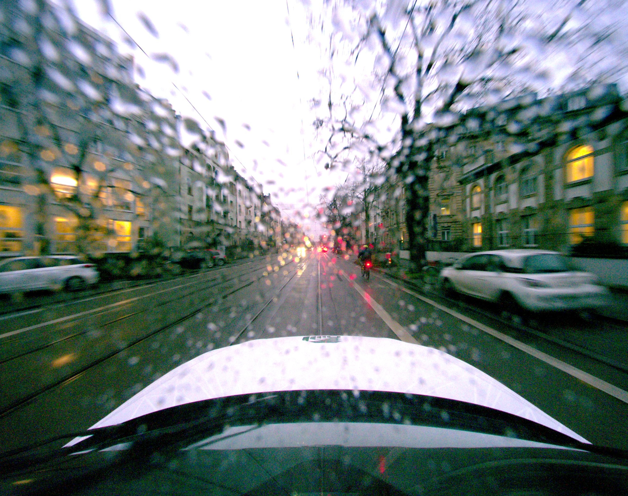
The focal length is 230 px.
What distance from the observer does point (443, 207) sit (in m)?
37.0

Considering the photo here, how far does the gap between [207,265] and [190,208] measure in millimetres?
16006

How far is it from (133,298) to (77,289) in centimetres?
406

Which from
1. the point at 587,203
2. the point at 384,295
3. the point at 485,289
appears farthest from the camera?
the point at 587,203

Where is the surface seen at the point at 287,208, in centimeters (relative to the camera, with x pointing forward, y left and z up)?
(4825, 632, 764)

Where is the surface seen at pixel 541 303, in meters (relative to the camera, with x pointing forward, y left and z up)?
(4.68, -4.44, -1.11)

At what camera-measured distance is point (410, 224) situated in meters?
11.7

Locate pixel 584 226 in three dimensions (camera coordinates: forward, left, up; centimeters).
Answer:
(1350, -1526, 114)

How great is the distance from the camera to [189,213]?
3193cm

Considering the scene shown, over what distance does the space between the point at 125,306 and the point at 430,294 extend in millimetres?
9212

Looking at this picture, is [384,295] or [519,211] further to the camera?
[519,211]

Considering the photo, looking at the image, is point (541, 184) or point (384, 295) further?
point (541, 184)

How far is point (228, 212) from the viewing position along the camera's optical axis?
138 feet

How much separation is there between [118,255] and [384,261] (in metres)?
20.9

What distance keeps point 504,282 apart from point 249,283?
8.88 meters

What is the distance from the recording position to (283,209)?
48071 mm

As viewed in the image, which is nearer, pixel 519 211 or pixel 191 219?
pixel 519 211

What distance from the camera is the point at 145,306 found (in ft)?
20.9

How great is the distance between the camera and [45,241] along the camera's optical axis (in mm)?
17227

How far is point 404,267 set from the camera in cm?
1627

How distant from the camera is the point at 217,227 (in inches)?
1383

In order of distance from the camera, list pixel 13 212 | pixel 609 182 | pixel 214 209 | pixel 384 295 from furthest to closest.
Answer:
1. pixel 214 209
2. pixel 13 212
3. pixel 609 182
4. pixel 384 295

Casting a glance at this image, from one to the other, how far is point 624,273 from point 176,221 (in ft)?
112
